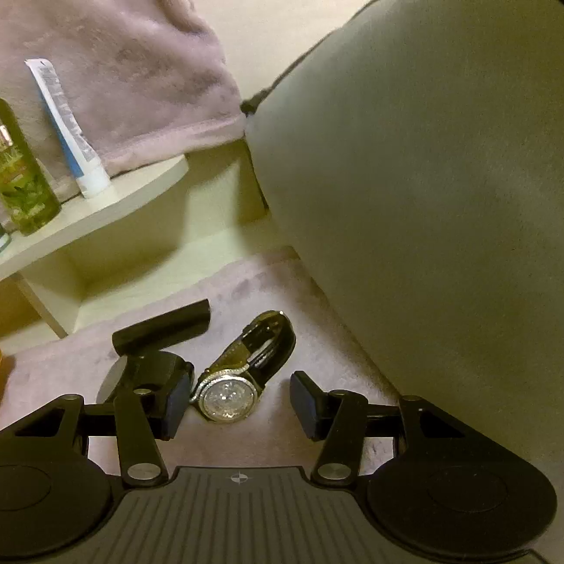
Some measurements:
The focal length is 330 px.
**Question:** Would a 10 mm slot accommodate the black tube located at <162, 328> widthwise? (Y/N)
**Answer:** N.

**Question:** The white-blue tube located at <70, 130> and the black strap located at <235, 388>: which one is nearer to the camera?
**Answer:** The black strap.

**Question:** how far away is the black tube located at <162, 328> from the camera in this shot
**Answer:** 230 mm.

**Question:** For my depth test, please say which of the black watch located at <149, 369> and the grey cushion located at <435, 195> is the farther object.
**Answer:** The black watch.

